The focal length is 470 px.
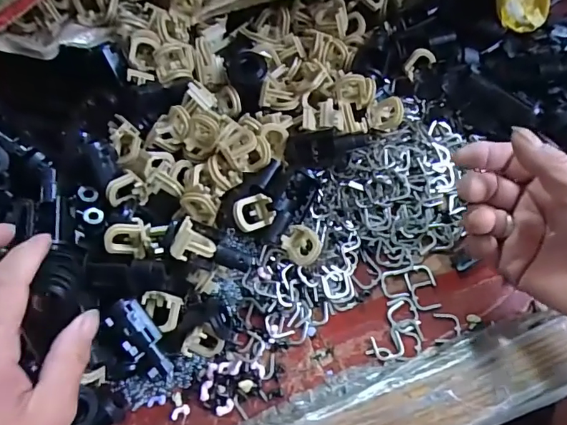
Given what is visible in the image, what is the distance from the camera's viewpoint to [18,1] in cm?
30.4

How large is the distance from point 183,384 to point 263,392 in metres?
0.051

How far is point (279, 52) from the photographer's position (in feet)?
1.229

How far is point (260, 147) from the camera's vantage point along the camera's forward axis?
0.317 m

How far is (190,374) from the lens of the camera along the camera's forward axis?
0.301m

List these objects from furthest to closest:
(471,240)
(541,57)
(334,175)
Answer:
1. (541,57)
2. (334,175)
3. (471,240)

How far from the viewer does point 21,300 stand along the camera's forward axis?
0.694ft

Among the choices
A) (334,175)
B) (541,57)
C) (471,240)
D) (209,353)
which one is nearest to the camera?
(471,240)

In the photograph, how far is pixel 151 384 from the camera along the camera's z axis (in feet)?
0.979

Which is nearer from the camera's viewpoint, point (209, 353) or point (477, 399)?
point (477, 399)

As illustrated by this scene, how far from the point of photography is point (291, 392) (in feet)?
0.970

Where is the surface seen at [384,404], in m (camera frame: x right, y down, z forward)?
(0.060, 0.113, 0.278)

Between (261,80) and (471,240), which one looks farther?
(261,80)

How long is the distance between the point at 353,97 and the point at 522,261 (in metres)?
0.164

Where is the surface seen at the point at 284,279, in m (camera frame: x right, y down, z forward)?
(0.001, 0.044, 0.316)

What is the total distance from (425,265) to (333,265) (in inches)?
2.48

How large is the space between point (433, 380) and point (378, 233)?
10.1 centimetres

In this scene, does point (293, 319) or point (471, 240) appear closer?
point (471, 240)

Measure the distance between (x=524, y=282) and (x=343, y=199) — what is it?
12.6 cm

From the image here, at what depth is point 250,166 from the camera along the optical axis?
32.1 cm

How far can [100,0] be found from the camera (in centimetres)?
35.5

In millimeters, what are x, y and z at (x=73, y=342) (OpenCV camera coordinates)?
(-103, 64, 232)
